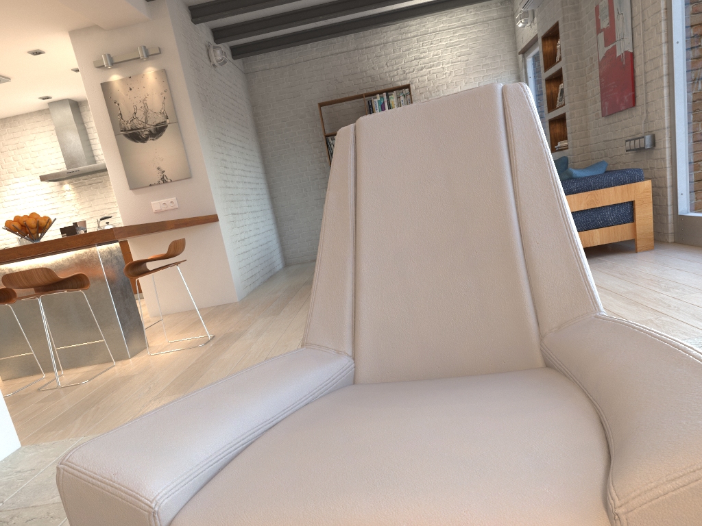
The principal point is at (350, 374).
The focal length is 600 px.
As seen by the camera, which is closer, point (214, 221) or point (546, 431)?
point (546, 431)

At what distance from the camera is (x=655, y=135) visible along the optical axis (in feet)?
15.7

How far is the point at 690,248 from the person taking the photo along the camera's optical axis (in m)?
4.45

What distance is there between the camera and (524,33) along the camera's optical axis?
26.2 feet

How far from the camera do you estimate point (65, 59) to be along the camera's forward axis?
21.3ft

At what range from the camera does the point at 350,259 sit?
1387mm

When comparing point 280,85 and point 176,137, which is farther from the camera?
point 280,85

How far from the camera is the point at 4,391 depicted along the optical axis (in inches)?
162

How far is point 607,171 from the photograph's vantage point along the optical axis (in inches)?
194

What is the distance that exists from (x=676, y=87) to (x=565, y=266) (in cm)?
425

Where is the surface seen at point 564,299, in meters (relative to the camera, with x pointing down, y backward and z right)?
(-0.15, -1.20, 0.43)

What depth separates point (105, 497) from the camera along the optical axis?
89 cm

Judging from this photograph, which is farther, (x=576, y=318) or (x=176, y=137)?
(x=176, y=137)

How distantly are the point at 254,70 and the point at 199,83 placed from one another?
289 cm

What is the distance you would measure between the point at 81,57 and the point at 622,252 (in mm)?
5301

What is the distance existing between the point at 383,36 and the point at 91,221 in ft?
16.5

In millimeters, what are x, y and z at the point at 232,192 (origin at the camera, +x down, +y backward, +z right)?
(-2095, -6867, -1367)

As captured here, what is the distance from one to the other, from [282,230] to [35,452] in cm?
721

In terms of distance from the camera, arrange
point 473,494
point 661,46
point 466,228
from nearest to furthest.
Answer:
point 473,494 → point 466,228 → point 661,46

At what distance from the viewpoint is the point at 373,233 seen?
1368mm

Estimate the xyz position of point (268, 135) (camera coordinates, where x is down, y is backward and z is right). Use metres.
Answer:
(-3.60, -9.00, -1.24)

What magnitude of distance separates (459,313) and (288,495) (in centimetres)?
63

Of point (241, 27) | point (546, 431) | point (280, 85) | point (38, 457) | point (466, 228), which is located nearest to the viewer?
point (546, 431)
